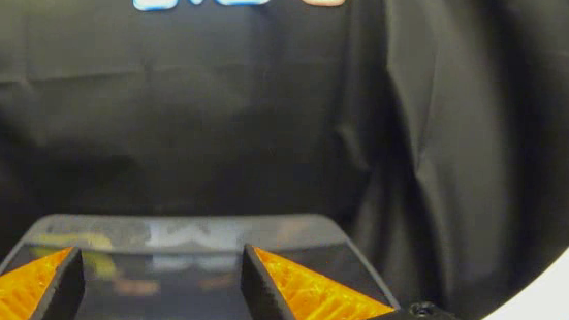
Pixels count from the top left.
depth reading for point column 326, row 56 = 932 mm
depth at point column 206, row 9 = 757 mm
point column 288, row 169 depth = 960 mm
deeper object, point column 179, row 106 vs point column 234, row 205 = point column 234, row 205
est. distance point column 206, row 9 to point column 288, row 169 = 541 mm
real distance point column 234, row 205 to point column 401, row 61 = 635 mm
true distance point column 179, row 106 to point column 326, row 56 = 455 mm
